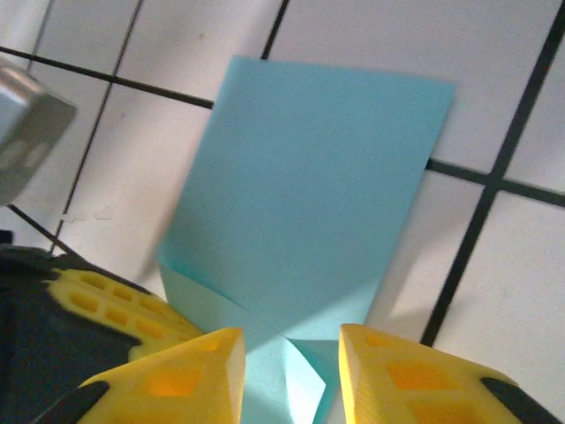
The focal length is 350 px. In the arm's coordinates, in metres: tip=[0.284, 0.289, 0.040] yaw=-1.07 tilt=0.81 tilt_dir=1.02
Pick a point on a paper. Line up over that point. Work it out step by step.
Paper: at (301, 185)
Spot straight below the gripper: (331, 331)
Gap right in the image ≈ -0.009 m
Gap up in the image ≈ 0.053 m
Image right, in the arm's axes = (cos(yaw), sin(yaw)) = (cos(-1.07), sin(-1.07)) = (0.480, -0.877)
Image up, in the arm's axes = (-sin(yaw), cos(yaw)) = (0.877, 0.480)
Move = gap right × image right + gap up × image up = -0.009 × (0.480, -0.877) + 0.053 × (0.877, 0.480) = (0.042, 0.033) m
Target = tip + move = (0.284, 0.289) + (0.042, 0.033) = (0.326, 0.322) m
Distance to move = √(0.042² + 0.033²) = 0.053 m
Lined up before moving (within 0.02 m)? 0.053 ≥ 0.02, so no
